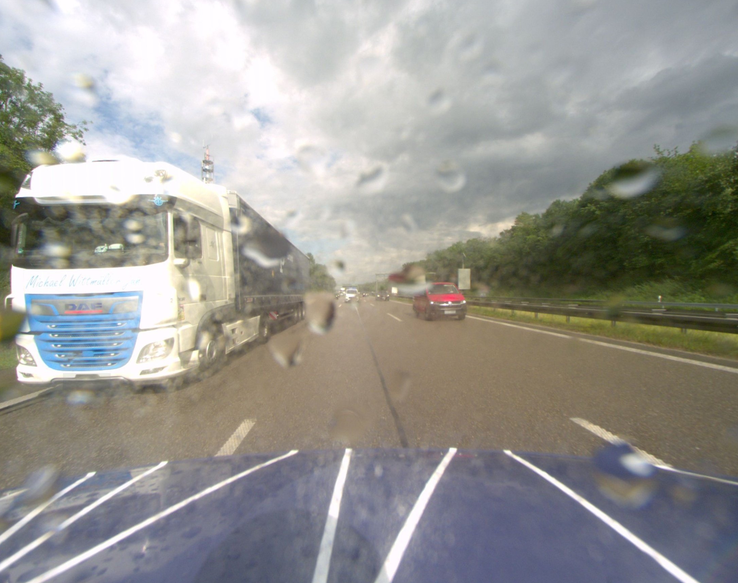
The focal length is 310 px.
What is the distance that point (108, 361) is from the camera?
14.2ft

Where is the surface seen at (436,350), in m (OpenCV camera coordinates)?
(1.80, 1.65, 8.69)

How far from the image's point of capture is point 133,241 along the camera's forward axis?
20.5 ft

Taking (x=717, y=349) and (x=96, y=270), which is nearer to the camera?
(x=96, y=270)

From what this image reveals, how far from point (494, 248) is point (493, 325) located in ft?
235

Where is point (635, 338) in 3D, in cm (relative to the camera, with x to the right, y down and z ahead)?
(727, 130, 900)

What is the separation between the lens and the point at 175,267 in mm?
4690

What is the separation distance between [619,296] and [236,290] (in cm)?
4636

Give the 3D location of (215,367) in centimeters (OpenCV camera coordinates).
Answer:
(-307, 150, 589)

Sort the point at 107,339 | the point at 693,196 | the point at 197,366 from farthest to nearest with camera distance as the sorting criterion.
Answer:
1. the point at 693,196
2. the point at 197,366
3. the point at 107,339

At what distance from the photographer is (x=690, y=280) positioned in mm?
34237

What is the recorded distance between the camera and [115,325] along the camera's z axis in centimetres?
432

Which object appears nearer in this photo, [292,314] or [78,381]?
[78,381]

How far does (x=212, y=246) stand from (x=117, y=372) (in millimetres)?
2721

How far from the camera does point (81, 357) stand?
428cm

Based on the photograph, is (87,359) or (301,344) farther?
(301,344)

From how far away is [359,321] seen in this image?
1795 cm

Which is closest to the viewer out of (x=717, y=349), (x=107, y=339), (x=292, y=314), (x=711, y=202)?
(x=107, y=339)

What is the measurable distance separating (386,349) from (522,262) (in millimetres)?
64610

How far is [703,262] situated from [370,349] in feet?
135

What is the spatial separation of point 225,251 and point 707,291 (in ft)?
138

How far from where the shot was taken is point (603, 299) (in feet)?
135

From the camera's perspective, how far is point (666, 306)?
96.7ft
